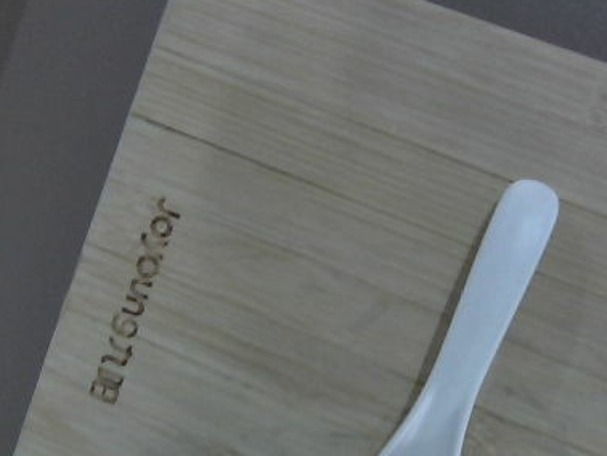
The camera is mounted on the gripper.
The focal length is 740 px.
* **estimated depth of pixel [529, 73]:** 22.4cm
* **estimated depth of pixel [418, 42]:** 23.2cm
* **estimated depth of pixel [559, 39]:** 23.2cm
